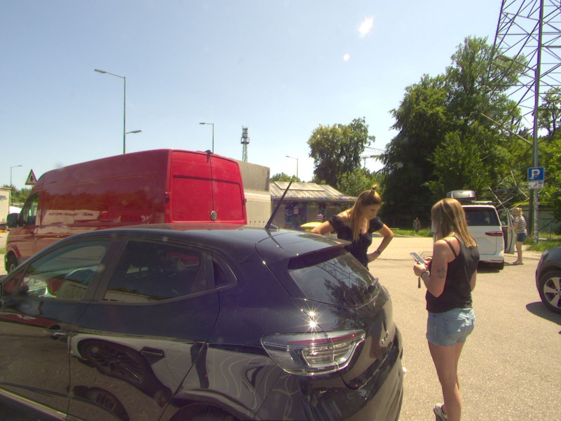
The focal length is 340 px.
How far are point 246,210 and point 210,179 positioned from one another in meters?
1.02

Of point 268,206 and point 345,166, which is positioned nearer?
point 268,206

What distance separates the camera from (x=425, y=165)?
52473 mm

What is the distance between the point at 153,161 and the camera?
16.6 ft

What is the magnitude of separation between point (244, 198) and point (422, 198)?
48.8 metres

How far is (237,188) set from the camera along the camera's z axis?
608 centimetres

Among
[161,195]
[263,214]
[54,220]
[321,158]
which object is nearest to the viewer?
[161,195]

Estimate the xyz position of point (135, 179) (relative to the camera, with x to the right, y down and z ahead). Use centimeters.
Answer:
(-225, -45, 528)

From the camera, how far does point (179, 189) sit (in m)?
5.01

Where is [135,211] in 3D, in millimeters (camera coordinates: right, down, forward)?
(-2203, 18, 5155)

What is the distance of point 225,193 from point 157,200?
48.2 inches

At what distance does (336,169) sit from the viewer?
65.2 m

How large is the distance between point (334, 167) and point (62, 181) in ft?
200

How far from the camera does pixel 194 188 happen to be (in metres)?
5.23

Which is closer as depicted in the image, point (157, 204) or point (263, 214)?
point (157, 204)

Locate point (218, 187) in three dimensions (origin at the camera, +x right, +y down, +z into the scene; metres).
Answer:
(-1.02, -0.36, 5.66)

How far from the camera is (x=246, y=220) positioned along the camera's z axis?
621 cm

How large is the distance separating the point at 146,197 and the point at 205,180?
3.01 feet

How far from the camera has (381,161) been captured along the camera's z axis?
53.5m

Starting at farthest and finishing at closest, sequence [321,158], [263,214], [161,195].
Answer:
[321,158] → [263,214] → [161,195]

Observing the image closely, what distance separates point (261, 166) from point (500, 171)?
5263cm

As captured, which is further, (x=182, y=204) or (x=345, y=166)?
(x=345, y=166)

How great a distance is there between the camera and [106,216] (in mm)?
5609
